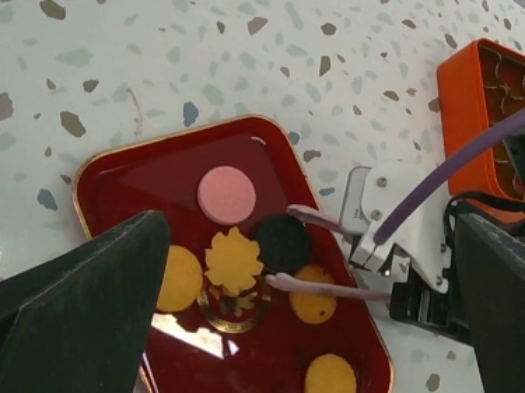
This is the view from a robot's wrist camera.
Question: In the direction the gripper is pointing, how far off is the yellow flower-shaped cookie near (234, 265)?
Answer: ~10.5 centimetres

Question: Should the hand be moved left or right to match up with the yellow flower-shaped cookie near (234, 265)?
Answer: Left

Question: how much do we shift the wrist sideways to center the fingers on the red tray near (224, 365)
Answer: Left: 6.9 centimetres

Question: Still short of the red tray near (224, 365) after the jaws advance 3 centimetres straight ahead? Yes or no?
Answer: Yes

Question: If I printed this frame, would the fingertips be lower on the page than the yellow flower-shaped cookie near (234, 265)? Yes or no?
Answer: No

